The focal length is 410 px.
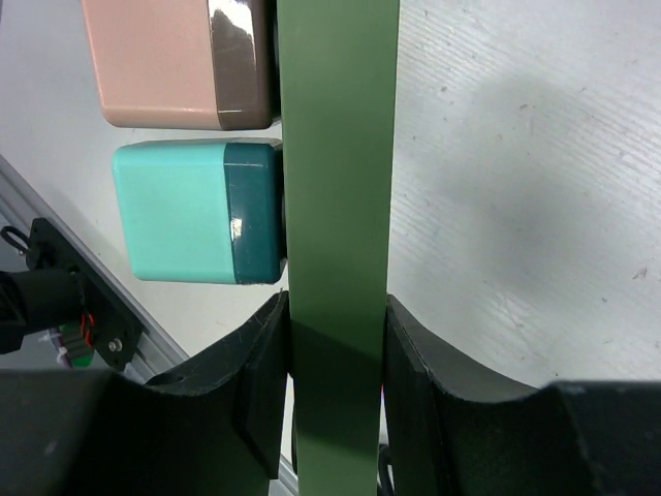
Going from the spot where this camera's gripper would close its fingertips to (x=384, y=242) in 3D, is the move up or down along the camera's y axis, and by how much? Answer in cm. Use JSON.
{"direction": "up", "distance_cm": 2.1}

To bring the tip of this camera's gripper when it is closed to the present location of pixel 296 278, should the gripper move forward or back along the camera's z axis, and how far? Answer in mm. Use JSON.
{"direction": "back", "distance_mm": 37}

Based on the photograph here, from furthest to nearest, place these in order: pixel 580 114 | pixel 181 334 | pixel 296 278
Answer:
pixel 181 334, pixel 580 114, pixel 296 278

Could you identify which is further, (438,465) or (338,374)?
(338,374)

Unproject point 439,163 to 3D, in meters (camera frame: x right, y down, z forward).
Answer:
(0.058, -0.053, 0.236)

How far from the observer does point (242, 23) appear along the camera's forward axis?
0.297ft

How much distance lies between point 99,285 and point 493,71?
0.405 metres

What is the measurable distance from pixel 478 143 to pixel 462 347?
120mm

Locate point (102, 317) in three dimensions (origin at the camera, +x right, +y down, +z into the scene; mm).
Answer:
(-244, 65, 416)

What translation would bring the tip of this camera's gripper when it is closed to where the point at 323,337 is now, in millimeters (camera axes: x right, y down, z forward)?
(-3, 6, -30)

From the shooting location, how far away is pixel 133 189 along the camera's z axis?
108 mm

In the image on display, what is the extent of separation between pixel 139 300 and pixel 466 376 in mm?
395

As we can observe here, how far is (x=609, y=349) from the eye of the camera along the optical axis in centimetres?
20.6

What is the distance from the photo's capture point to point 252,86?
9.5cm

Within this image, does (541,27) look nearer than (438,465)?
No

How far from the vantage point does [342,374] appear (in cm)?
12.4

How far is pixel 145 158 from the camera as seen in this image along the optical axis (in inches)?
4.17

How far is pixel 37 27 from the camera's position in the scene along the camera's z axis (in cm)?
41.8

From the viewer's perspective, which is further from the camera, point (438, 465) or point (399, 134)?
point (399, 134)

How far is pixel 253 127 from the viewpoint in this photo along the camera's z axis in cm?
10.1

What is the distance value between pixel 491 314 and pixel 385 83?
0.176 metres

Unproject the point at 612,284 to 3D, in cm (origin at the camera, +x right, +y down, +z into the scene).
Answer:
(13.8, 1.5, 20.2)

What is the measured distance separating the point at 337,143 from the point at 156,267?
0.206 ft

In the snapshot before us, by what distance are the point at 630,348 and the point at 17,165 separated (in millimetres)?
625

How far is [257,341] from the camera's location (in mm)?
97

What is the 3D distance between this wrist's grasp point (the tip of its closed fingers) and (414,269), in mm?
115

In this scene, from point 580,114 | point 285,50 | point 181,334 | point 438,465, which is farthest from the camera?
point 181,334
